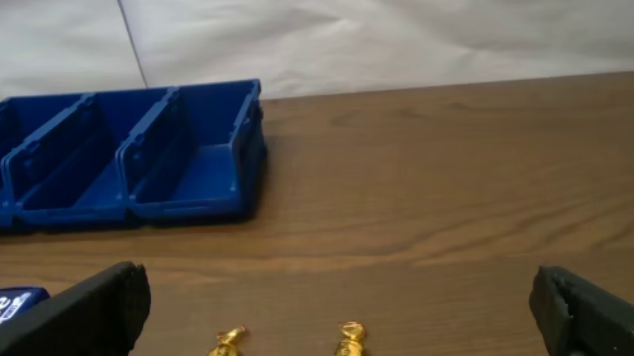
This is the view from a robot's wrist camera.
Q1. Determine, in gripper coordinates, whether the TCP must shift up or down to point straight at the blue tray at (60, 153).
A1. down

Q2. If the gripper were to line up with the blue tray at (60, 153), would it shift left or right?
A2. left

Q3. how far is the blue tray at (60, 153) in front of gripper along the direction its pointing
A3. 27 cm

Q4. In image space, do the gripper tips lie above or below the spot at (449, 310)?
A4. above

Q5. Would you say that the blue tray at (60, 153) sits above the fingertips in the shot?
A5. yes

